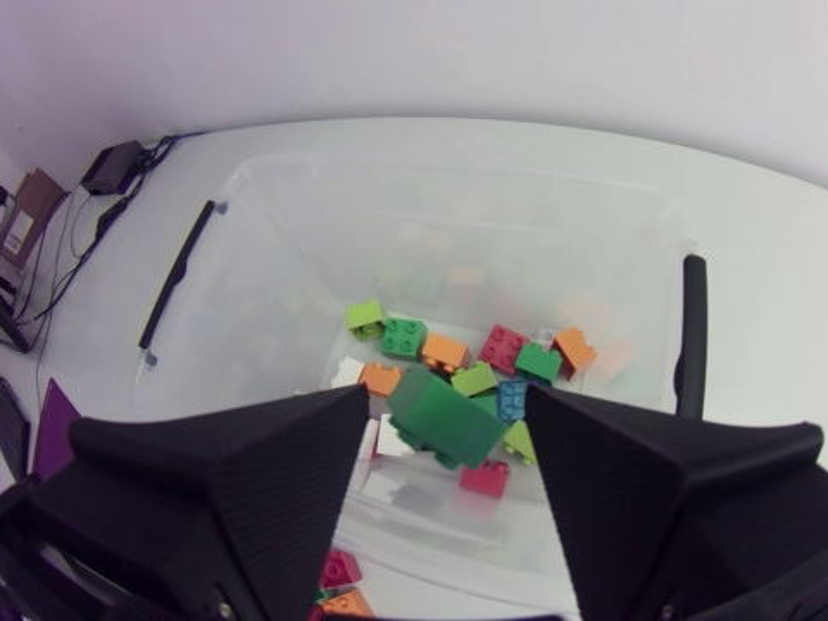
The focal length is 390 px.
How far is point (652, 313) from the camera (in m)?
0.17
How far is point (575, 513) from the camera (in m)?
0.08
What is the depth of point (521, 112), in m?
0.45
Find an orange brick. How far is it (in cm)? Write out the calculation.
Pixel: (445, 354)
Edges: (423, 347), (466, 361)
Size in the image = sqrt((466 - 423)^2 + (361 - 347)^2) = 45 px
Physical size: about 3.5 cm
Depth = focal length * physical size / size in the image = 390 * 3.5 / 45 = 30.3 cm
